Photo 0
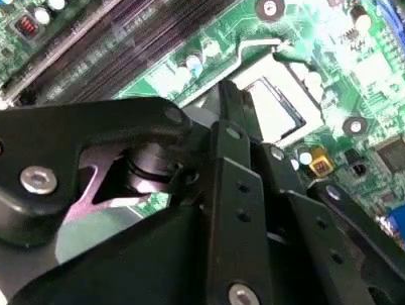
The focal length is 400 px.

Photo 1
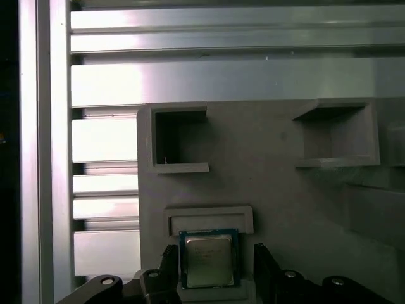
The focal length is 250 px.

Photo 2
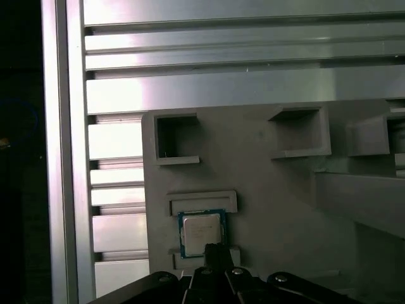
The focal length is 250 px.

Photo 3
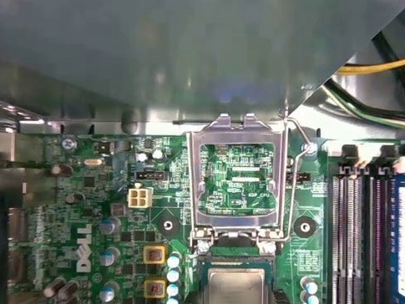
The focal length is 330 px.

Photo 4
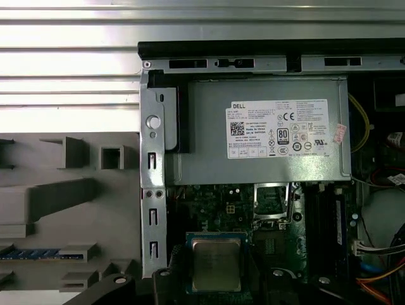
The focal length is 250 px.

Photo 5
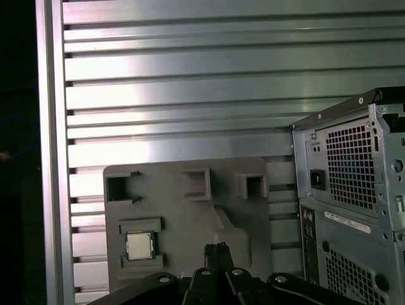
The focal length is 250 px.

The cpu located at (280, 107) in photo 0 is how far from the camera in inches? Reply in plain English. The cpu located at (280, 107) in photo 0 has a depth from the camera of 7.2 inches.
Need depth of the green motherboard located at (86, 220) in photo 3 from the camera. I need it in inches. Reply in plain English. The green motherboard located at (86, 220) in photo 3 lies at roughly 7.2 inches from the camera.
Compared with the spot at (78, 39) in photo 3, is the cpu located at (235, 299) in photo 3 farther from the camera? yes
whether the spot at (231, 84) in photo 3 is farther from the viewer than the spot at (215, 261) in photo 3 no
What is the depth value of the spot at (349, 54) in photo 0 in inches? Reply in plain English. The distance between the lens and the spot at (349, 54) in photo 0 is 6.8 inches.
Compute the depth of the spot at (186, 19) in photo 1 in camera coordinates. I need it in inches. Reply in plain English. The z-distance from the camera to the spot at (186, 19) in photo 1 is 7.2 inches.
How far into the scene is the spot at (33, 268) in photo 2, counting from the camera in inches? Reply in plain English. The spot at (33, 268) in photo 2 has a depth from the camera of 40.8 inches.
